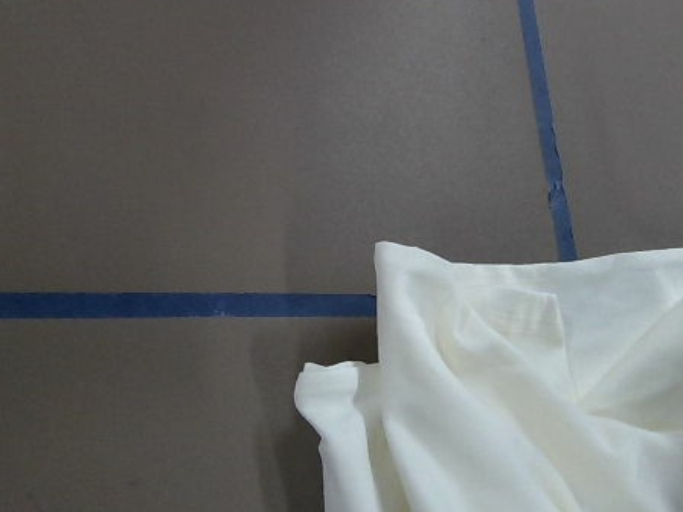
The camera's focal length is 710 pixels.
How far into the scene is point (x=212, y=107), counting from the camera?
317 millimeters.
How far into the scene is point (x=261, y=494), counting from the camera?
278 millimeters.
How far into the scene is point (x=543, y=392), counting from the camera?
273 millimeters.
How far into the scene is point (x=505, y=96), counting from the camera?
359 millimeters.
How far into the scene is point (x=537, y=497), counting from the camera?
253 millimeters.
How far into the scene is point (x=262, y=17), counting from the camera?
335 millimeters.
